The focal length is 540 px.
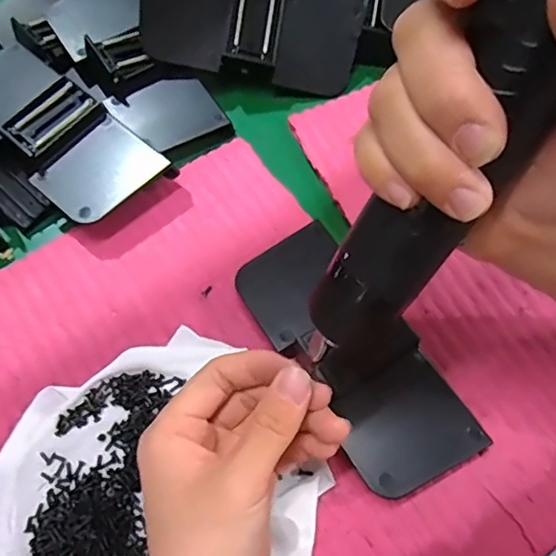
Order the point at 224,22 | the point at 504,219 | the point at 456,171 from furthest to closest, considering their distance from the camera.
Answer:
the point at 224,22
the point at 504,219
the point at 456,171

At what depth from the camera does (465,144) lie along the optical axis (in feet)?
0.491

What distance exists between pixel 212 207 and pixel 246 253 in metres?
0.044

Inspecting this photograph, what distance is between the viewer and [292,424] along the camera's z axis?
0.754ft

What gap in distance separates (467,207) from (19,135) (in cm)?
31.1

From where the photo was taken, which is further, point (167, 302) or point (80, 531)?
point (167, 302)

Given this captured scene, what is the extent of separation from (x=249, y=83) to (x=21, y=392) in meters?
0.277

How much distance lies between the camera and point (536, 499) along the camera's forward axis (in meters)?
0.287

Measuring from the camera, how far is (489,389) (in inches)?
12.47

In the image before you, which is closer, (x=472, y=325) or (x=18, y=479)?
(x=18, y=479)

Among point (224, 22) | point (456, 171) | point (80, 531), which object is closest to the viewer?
point (456, 171)

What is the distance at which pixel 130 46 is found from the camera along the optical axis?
15.68 inches

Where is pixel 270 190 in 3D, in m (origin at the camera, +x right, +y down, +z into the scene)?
(-0.005, -0.061, 0.382)

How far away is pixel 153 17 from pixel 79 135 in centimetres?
10.2

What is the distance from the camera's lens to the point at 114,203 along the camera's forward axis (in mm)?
355

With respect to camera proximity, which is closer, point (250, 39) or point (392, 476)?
point (392, 476)

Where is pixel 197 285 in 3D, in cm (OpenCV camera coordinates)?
(-5.2, 0.5, 35.1)

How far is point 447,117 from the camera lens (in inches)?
5.76

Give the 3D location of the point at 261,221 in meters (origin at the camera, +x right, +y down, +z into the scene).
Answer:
(-0.011, -0.039, 0.370)

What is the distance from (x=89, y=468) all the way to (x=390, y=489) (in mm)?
163

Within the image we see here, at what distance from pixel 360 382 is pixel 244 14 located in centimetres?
27.5

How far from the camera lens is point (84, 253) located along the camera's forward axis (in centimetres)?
36.1

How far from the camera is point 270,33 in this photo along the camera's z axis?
15.87 inches
